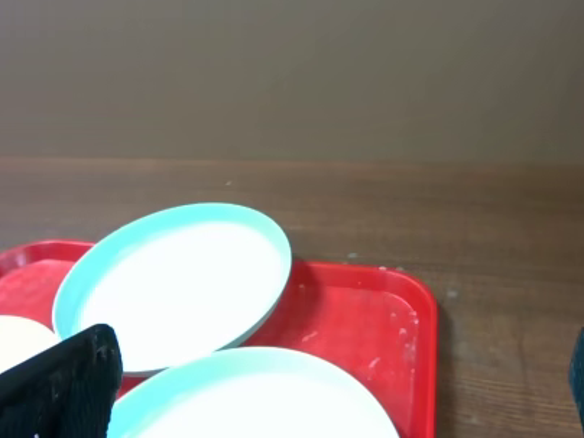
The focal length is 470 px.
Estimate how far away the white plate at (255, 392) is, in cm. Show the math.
Actual size ≈ 14.2 cm
Opposite edges: (129, 392), (367, 392)
Apparent size = 367 - 129 = 238 px
Depth = focal length · actual size / apparent size = 470 · 14.2 / 238 = 28.0 cm
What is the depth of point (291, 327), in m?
0.357
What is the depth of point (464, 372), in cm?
31.6
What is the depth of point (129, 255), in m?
0.417
